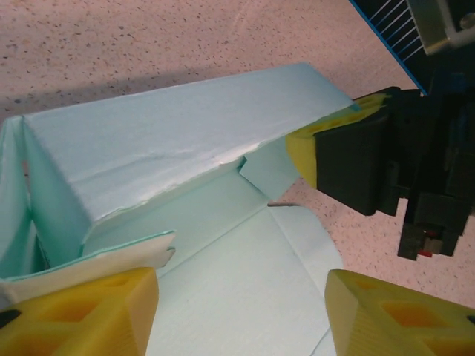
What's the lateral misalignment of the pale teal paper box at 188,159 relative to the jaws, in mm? 17 mm left
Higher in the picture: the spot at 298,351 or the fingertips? the fingertips
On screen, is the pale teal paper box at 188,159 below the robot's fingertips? no
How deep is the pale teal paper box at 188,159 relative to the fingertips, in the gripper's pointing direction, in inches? approximately 0.7 in
